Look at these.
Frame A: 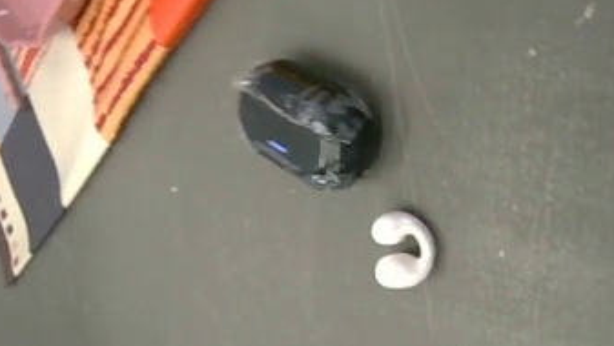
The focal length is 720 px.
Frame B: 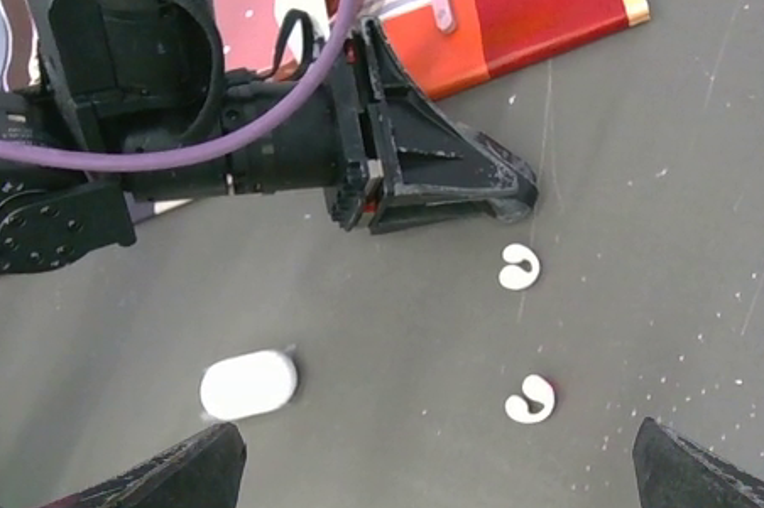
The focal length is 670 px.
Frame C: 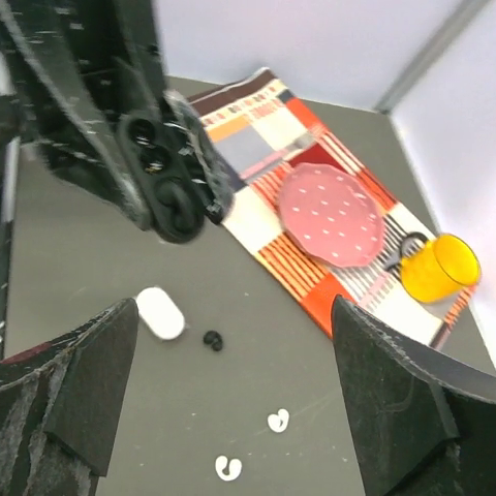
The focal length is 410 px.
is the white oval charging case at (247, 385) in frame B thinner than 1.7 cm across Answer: no
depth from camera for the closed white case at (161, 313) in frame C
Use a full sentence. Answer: The camera is separated from the closed white case at (161, 313) in frame C by 47.3 cm.
